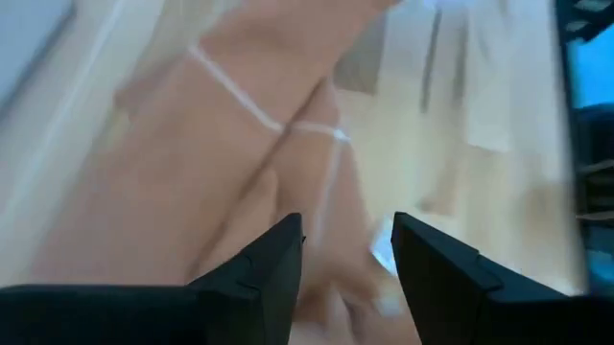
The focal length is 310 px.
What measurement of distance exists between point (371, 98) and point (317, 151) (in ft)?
0.268

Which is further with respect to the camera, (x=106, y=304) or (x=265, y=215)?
(x=265, y=215)

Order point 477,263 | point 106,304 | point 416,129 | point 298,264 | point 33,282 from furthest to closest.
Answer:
point 416,129 → point 33,282 → point 298,264 → point 477,263 → point 106,304

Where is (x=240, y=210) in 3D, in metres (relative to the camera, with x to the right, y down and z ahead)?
(-0.056, 0.029, 0.249)

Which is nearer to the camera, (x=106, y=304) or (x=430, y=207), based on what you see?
(x=106, y=304)

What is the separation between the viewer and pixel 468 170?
284 millimetres

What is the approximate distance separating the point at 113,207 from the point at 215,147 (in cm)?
9.1

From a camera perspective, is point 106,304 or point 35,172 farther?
point 35,172

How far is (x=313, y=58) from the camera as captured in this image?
11.57 inches

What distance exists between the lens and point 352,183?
26.9 cm

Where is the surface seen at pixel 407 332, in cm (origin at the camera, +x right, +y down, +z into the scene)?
(7.4, 11.9, 23.3)

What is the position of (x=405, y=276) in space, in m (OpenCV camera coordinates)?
(0.028, 0.030, 0.091)

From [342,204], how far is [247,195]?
0.080 meters

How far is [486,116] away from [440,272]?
0.289 metres

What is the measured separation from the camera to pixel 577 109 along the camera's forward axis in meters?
0.316

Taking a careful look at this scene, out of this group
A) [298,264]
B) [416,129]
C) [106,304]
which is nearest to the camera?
[106,304]

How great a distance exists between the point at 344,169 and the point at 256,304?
0.726 ft

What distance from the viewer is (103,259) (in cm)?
22.8

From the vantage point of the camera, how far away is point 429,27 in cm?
33.7

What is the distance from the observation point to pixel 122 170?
0.825 ft

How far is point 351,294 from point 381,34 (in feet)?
0.852

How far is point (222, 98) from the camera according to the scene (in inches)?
10.70

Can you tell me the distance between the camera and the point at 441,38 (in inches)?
13.14
